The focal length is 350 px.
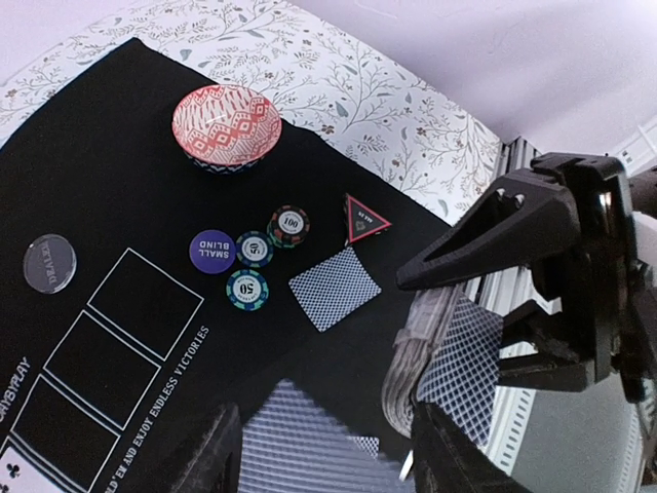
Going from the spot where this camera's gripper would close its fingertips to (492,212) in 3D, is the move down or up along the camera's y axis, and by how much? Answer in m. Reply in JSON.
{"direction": "up", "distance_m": 0.066}

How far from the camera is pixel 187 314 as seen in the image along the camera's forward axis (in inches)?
12.00

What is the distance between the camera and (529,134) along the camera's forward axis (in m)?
0.634

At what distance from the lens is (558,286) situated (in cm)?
15.2

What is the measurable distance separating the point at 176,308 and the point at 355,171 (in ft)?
0.890

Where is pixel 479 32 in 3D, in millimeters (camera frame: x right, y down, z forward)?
(282, -383, 519)

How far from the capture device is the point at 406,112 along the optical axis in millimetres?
529

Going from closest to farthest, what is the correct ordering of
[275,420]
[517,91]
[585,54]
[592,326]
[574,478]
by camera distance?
[592,326] → [275,420] → [574,478] → [585,54] → [517,91]

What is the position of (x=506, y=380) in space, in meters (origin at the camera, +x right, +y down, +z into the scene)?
(0.081, 0.062, 0.135)

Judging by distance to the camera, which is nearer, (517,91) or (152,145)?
(152,145)

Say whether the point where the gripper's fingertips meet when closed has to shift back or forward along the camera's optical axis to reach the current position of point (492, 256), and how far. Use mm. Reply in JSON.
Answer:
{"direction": "forward", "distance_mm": 28}

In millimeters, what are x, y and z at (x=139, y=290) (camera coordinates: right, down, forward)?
(-177, 45, 298)

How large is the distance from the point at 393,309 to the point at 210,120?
0.302 m

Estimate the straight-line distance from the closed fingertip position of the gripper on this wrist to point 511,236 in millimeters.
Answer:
89

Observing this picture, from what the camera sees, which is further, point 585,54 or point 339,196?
point 585,54

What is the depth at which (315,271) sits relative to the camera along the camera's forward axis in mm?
362

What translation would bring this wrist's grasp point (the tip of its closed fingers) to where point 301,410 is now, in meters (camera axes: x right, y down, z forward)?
(-0.023, 0.105, 0.207)

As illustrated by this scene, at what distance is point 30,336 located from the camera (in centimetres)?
24.1

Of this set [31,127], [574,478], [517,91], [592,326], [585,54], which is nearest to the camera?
[592,326]

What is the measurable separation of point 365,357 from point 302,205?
180 millimetres

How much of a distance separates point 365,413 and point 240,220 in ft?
0.773

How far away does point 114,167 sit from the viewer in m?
0.336

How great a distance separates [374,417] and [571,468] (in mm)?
357

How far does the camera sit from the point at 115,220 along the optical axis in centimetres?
31.5

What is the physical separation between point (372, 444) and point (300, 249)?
0.705 feet

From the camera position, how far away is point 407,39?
1.944 feet
